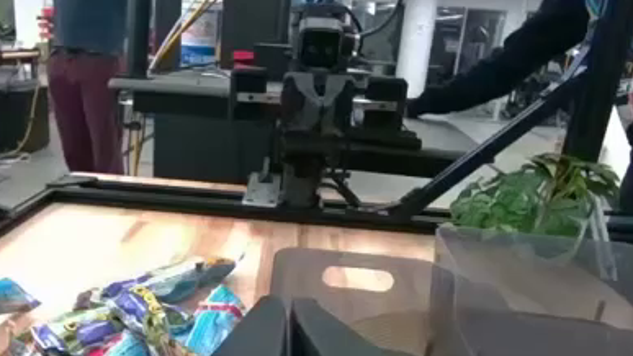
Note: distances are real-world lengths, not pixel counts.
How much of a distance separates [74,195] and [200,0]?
751 millimetres

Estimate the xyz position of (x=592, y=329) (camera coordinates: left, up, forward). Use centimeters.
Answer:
(-22.2, -12.5, 45.6)

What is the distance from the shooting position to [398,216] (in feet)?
2.517

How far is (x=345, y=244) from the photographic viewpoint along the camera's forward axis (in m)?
0.699

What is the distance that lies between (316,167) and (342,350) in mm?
702

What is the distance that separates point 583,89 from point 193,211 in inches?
20.72

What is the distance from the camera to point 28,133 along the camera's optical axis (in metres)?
3.635

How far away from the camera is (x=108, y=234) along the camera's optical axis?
646mm

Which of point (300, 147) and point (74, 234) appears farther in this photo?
point (300, 147)

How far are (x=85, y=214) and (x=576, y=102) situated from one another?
0.652 metres

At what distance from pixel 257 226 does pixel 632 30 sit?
505 mm

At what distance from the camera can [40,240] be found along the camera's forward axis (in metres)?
0.606

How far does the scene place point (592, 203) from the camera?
647 mm

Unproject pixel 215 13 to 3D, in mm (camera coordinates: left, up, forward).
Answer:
(270, 426, 1399)

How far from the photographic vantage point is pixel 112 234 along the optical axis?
64.7 centimetres

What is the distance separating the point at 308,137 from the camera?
29.23 inches

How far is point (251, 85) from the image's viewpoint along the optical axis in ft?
2.492

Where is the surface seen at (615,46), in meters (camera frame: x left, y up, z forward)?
(-0.348, 0.152, 0.698)

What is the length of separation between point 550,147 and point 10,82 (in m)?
3.954
